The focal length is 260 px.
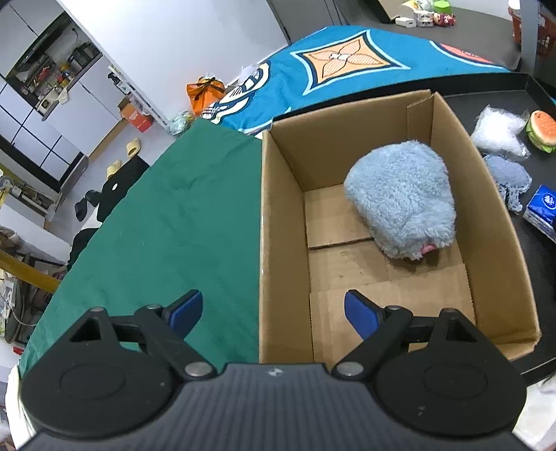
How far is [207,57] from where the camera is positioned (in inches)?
45.26

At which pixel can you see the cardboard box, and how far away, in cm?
(285, 225), 19.7 cm

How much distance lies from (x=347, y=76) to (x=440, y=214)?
0.34 metres

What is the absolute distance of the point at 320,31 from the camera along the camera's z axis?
475 millimetres

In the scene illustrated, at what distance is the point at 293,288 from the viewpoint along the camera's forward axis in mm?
184

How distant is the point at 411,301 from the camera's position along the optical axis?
180 mm

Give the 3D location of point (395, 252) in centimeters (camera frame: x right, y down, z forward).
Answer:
(8.8, 1.5, 17.2)

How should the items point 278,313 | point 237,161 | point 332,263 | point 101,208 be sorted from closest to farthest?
point 278,313 → point 332,263 → point 237,161 → point 101,208

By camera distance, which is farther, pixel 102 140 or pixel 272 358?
pixel 102 140

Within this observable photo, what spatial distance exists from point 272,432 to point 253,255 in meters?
0.25

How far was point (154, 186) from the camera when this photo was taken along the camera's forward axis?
444 mm

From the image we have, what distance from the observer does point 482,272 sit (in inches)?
5.58

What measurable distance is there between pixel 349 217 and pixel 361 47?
1.247ft

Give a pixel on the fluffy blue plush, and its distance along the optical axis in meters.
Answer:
(400,204), 0.153 meters

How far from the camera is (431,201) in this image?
143 mm

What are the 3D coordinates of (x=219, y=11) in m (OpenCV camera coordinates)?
(-0.291, -1.189, 1.000)

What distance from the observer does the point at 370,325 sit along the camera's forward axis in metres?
0.10

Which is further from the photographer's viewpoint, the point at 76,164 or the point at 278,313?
the point at 76,164

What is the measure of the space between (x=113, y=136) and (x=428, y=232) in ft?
8.75
